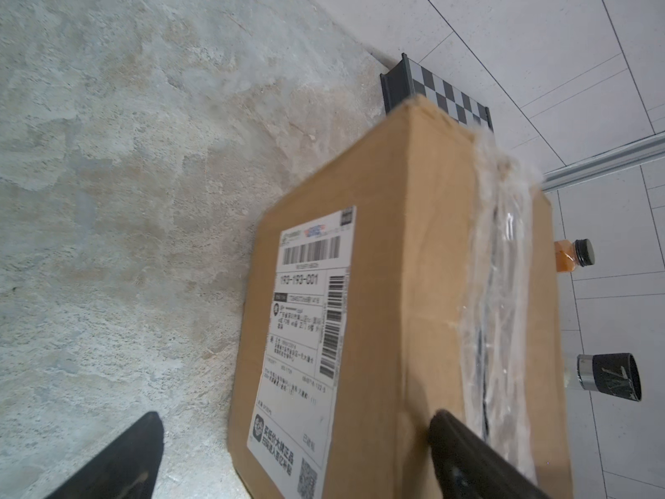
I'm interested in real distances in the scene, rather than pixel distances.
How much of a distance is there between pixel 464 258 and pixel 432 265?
0.062 ft

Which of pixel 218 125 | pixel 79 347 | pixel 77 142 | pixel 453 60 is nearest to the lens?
pixel 79 347

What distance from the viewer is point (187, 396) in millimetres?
178

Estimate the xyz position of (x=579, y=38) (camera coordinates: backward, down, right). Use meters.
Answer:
(-0.455, -0.270, 0.334)

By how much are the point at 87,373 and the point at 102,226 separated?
0.087m

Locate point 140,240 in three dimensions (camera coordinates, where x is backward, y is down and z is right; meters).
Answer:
(-0.179, -0.006, -0.135)

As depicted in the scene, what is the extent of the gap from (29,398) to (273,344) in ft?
0.449

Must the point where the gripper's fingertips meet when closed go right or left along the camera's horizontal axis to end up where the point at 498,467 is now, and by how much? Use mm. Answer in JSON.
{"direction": "right", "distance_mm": 54}

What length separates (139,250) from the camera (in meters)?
0.177

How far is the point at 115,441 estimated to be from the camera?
0.067 meters

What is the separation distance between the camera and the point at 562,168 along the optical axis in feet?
2.350

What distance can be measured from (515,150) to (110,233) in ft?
2.461

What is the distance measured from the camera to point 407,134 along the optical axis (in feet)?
0.365

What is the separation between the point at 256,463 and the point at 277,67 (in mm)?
326

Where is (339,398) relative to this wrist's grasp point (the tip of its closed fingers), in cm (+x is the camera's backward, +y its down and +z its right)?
(-1.4, -0.3, 1.6)

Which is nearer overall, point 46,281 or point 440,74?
point 46,281

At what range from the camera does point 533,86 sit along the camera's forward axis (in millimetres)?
523

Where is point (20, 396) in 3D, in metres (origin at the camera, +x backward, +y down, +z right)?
(-0.125, 0.074, -0.170)

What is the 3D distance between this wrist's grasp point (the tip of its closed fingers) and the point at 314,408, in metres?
0.025

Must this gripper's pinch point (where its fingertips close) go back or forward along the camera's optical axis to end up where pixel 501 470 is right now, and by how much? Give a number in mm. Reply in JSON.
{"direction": "back", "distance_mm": 20}

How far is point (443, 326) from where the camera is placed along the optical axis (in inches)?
4.01

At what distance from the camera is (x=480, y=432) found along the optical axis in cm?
10.2

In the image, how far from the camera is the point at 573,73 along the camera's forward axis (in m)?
0.503

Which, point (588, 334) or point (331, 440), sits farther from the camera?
point (588, 334)

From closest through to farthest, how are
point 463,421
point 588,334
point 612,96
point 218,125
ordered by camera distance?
point 463,421 → point 218,125 → point 612,96 → point 588,334

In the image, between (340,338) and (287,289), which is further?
(287,289)

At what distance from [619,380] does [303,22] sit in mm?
611
